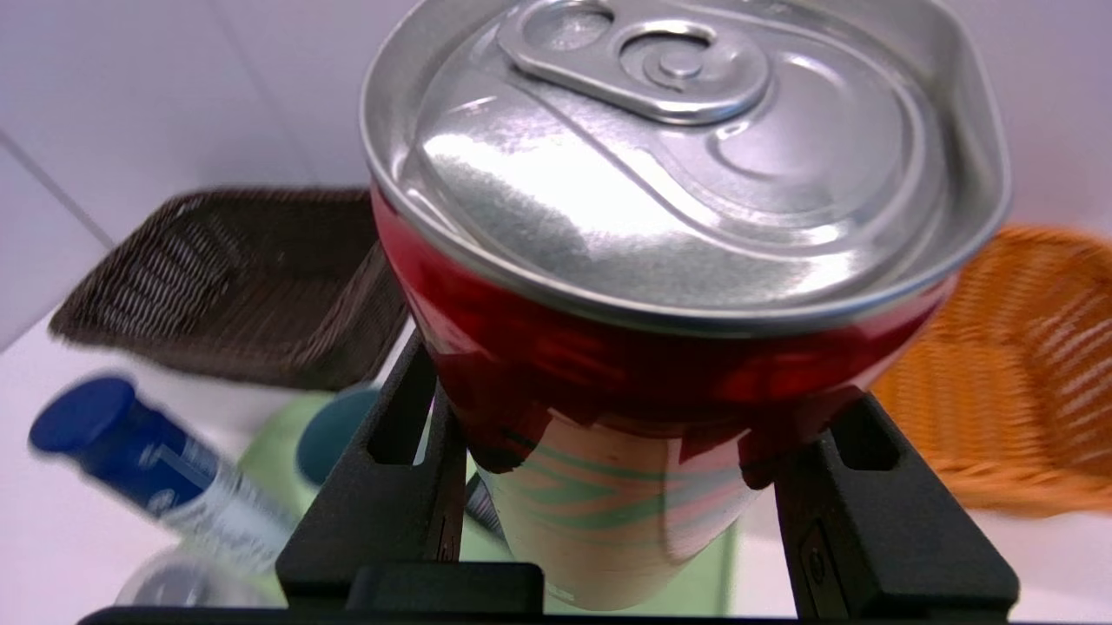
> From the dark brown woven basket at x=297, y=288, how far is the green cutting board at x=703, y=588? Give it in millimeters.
500 millimetres
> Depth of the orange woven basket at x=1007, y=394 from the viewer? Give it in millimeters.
372 millimetres
